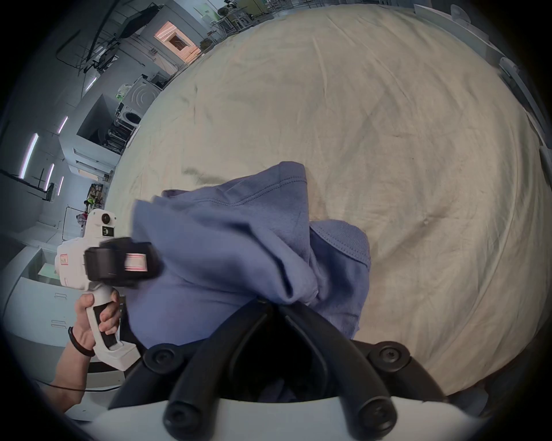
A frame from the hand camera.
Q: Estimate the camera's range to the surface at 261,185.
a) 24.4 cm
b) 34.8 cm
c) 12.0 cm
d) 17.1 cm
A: c
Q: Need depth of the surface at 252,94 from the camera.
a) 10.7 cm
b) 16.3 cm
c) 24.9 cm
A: b
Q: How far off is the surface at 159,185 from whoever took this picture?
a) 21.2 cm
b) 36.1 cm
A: a
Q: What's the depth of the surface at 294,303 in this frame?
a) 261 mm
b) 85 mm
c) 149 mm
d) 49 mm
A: b
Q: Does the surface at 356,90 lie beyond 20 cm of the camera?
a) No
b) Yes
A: a
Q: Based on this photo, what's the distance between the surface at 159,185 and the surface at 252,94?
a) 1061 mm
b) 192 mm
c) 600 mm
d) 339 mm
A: b
